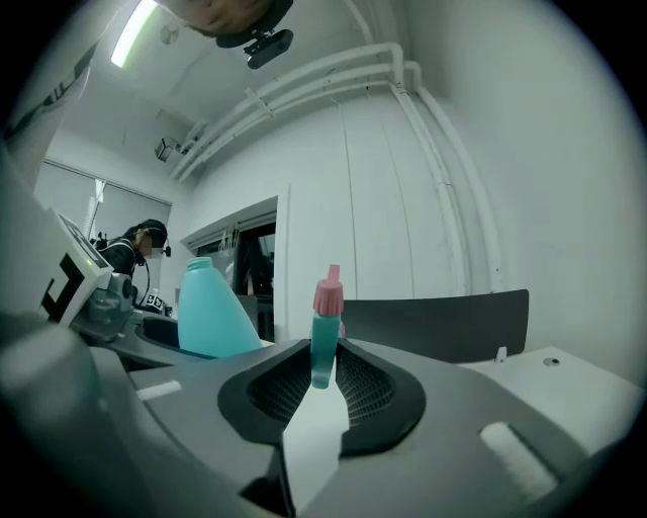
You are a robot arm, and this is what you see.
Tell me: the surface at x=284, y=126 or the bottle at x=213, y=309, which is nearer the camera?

bottle at x=213, y=309

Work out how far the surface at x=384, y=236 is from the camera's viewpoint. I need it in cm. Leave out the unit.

79.4

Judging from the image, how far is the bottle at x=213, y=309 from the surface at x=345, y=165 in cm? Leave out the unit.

111.3

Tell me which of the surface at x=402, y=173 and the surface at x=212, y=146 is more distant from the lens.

surface at x=212, y=146

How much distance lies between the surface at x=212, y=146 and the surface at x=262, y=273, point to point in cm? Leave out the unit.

176.2

